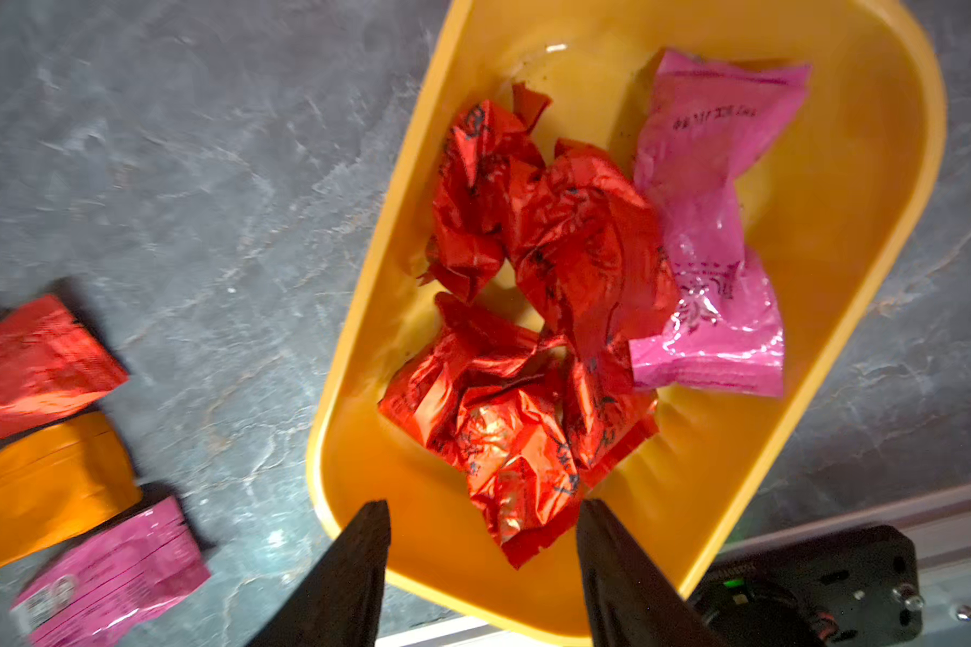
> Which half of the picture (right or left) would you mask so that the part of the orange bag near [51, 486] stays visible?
Right.
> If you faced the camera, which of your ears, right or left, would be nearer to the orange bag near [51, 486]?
Right.
